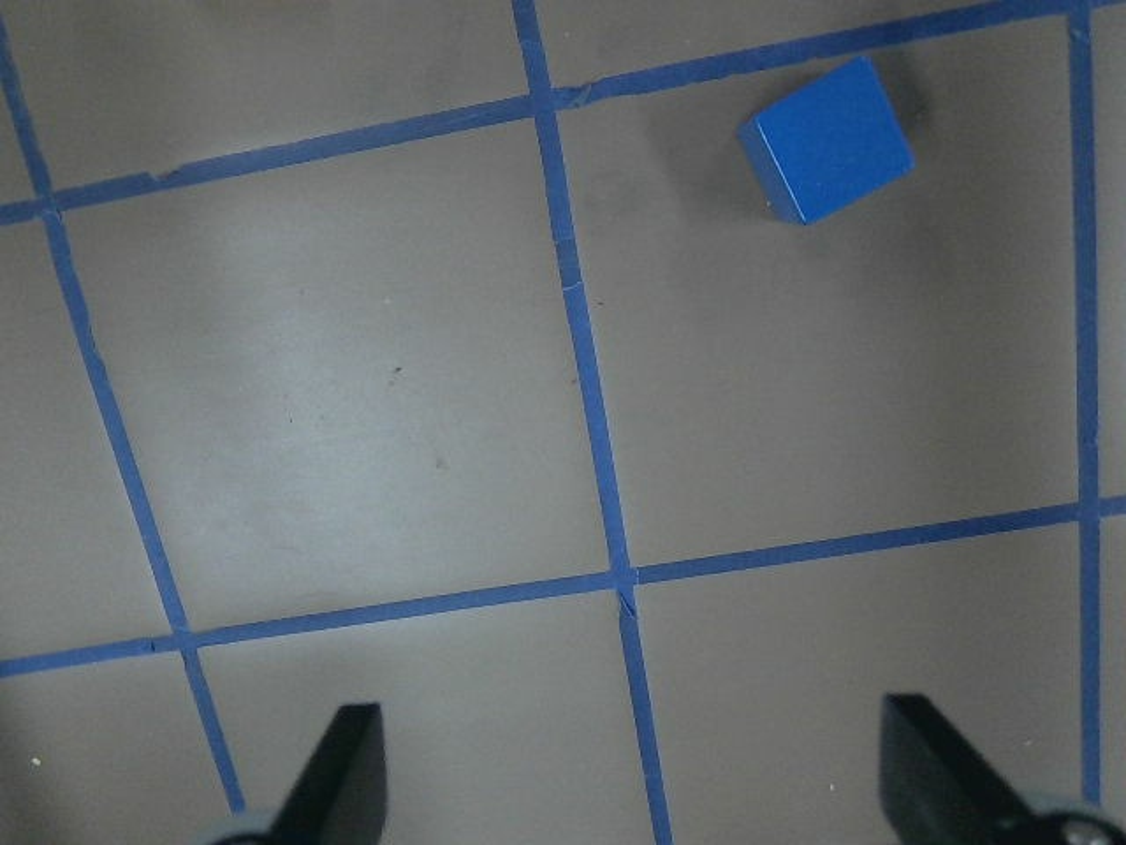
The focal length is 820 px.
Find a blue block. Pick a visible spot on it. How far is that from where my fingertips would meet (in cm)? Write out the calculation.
Where the fingertips would meet: at (626, 717), depth ~ 16.0 cm
Blue block: at (827, 145), depth ~ 32.6 cm
Ahead = object depth - fingertip depth = 32.6 - 16.0 = 16.6 cm
Right of the fingertips ~ 9.2 cm
Down from the fingertips ~ -16.8 cm
Total distance = sqrt(ahead**2 + right**2 + down**2) = sqrt(16.6**2 + 9.2**2 + (-16.8)**2) = 25.3 cm
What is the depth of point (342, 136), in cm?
38.1
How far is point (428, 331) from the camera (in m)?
0.403
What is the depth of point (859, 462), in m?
0.410
